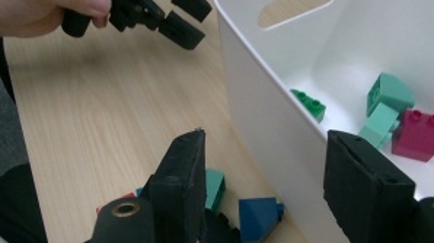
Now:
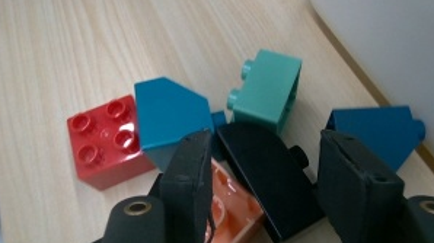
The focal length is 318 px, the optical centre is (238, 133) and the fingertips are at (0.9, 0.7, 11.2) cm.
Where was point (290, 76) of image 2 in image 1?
[218, 182]
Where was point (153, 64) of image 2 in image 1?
[143, 168]
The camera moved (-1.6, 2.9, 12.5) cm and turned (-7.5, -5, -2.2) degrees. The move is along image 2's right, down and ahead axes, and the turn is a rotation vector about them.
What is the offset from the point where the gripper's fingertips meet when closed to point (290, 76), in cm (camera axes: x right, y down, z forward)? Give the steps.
Match in image 1: (218, 182)
Lens distortion: small
With the camera's turn undone = (218, 182) rotated by (7.5, 5, 2.2) degrees = (245, 140)
Parallax in y = 140 - 76 = 64 px
Pixels from centre = 140 - 133 = 7 px
Depth = (focal length × move down - pixels from centre × move ahead) / parallax = (318 × 2.9 - 7 × 12.5) / 64 = (922.2 - 87.5) / 64 = 834.7 / 64 = 13.0 cm
Right of the camera = (x - centre x) × depth / focal length = (290 - 238) × 13.0 / 318 = 2.1 cm
Down from the camera = (y - centre y) × depth / focal length = (76 - 133) × 13.0 / 318 = -2.3 cm
Offset = (right, down, depth) - fingertips = (2.1, -2.3, 13.0) - (0.9, 0.7, 11.2) = (1.2, -3.0, 1.8) cm
Would closing now pinch that exact spot? no
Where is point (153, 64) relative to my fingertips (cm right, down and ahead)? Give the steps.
Match in image 1: (143, 168)
Lens distortion: small
With the camera's turn undone = (143, 168) rotated by (7.5, 5, 2.2) degrees = (173, 123)
Parallax in y = 123 - 64 = 59 px
Pixels from centre = 123 - 133 = -10 px
Depth = (focal length × move down - pixels from centre × move ahead) / parallax = (318 × 2.9 - (-10) × 12.5) / 59 = (922.2 - (-125)) / 59 = 1047.2 / 59 = 17.7 cm
Right of the camera = (x - centre x) × depth / focal length = (153 - 238) × 17.7 / 318 = -4.7 cm
Down from the camera = (y - centre y) × depth / focal length = (64 - 133) × 17.7 / 318 = -3.8 cm
Offset = (right, down, depth) - fingertips = (-4.7, -3.8, 17.7) - (0.9, 0.7, 11.2) = (-5.6, -4.5, 6.5) cm
Would closing now pinch that exact spot? no
